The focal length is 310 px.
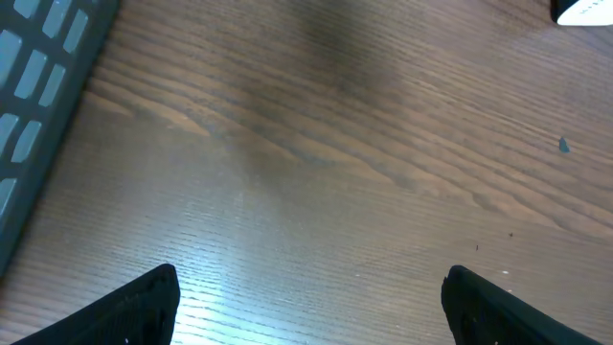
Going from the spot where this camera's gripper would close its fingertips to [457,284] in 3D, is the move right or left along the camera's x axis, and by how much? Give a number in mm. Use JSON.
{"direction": "right", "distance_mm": 43}

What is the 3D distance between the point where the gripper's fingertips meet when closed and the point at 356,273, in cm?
18.3

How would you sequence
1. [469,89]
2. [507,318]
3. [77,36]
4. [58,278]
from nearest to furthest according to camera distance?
[507,318] → [77,36] → [58,278] → [469,89]

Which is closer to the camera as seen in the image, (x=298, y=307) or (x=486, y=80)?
(x=298, y=307)

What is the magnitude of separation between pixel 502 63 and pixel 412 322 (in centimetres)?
25.8

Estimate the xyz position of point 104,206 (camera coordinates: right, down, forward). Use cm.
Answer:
(-15.5, 2.5, 23.4)

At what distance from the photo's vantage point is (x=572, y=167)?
30.8 centimetres

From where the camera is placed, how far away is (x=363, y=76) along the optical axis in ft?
0.90

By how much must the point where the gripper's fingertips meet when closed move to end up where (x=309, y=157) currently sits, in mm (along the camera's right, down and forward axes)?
(2, -47, 167)

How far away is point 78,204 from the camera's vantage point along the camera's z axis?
0.23 m

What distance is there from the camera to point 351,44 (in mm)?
273

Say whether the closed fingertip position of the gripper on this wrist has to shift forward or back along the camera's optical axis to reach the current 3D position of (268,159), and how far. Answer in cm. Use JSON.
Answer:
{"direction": "forward", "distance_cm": 16.1}

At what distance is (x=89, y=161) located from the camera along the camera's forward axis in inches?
9.18

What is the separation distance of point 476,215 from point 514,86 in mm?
132

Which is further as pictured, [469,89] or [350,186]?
[469,89]

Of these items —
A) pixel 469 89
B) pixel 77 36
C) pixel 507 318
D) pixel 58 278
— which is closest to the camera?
pixel 507 318

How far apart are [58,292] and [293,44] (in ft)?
0.86

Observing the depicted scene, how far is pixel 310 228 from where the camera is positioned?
260mm

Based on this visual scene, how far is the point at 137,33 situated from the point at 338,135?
18.0 centimetres

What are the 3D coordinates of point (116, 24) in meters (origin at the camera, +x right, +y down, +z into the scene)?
(-0.150, -0.116, 0.240)

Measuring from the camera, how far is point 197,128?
0.25 m

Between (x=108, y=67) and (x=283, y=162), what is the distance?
0.15 metres

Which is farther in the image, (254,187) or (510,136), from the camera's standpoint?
(510,136)

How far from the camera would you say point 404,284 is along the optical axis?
0.27 meters

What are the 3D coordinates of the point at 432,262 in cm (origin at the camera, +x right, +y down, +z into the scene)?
(11.1, 8.0, 27.8)

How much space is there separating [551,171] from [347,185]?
0.21 meters

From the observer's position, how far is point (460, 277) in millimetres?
86
